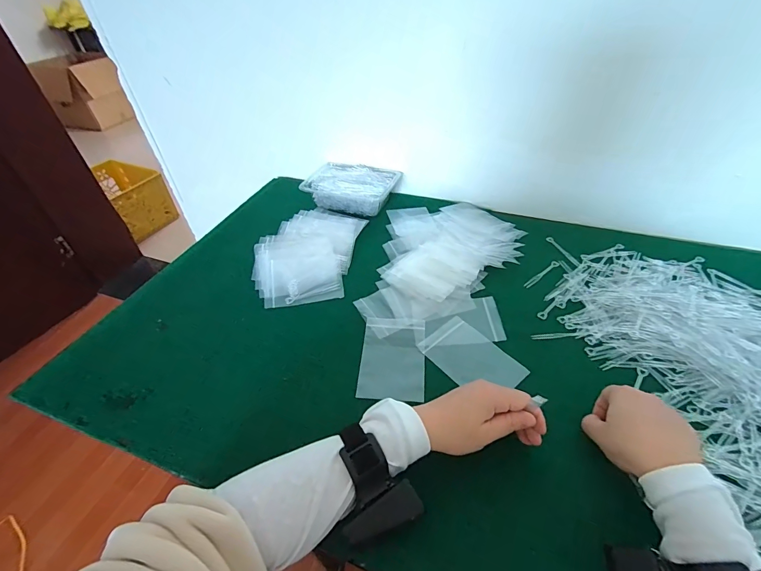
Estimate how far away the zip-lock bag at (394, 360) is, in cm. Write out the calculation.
Opposite edges: (395, 318), (395, 399)
Real span ≈ 10.6 cm
Span in pixels = 399 − 318 = 81 px
Focal length ≈ 360 px
Distance = focal length × real span ÷ span in pixels = 360 × 10.6 ÷ 81 = 47.1 cm
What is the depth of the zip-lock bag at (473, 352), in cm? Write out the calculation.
Opposite edges: (438, 329), (515, 388)
Real span ≈ 12.6 cm
Span in pixels = √((515 − 438)² + (388 − 329)²) = 97 px
Distance = focal length × real span ÷ span in pixels = 360 × 12.6 ÷ 97 = 46.8 cm
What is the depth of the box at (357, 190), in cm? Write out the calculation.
Opposite edges: (300, 184), (387, 199)
Real span ≈ 18.1 cm
Span in pixels = √((387 − 300)² + (199 − 184)²) = 88 px
Distance = focal length × real span ÷ span in pixels = 360 × 18.1 ÷ 88 = 74.0 cm
